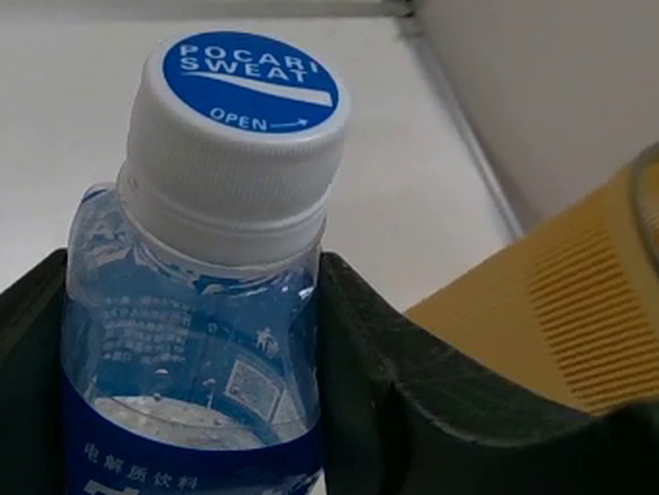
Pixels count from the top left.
1. What's the camera's distance to the bottle at pixel <194, 368> (cm)?
Roughly 10.4 cm.
2. What's the camera's distance to the point at <391, 356> (cm)?
Roughly 9.3 cm.
3. What's the camera's distance to the point at <545, 192> (cm)?
Roughly 94.9 cm.
4. What's the camera's distance to the point at <229, 107> (cm)?
Roughly 9.2 cm.
5. What's the camera's distance to the point at <453, 16> (cm)?
Roughly 98.8 cm.
6. What's the camera's distance to the point at <271, 142> (cm)?
Roughly 9.0 cm.
7. Next: the point at <321, 291> or the point at <190, 111>, which is closer to the camera?
Closer: the point at <190, 111>
8. How far does the bottle at pixel <194, 368> sit from the point at <321, 291> (cm)?
Roughly 2.9 cm in a straight line.
